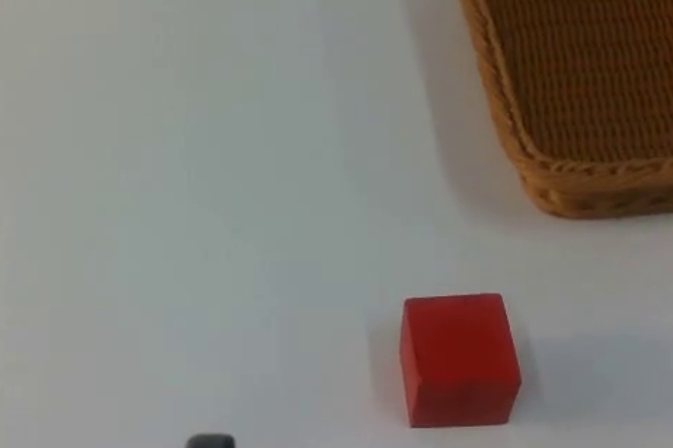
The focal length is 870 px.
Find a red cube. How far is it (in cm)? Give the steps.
Pixel: (461, 360)
Edge pixels: (455, 295), (464, 425)
Size in the image = sqrt((464 - 455)^2 + (425 - 295)^2) = 130 px
Physical size ≈ 6.5 cm
Distance from the camera = focal length * physical size / size in the image = 870 * 6.5 / 130 = 43.5 cm
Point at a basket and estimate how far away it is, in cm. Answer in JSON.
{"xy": [550, 173], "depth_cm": 45.9}
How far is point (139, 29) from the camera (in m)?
0.662
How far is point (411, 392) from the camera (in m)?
0.430
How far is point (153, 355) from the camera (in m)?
0.483
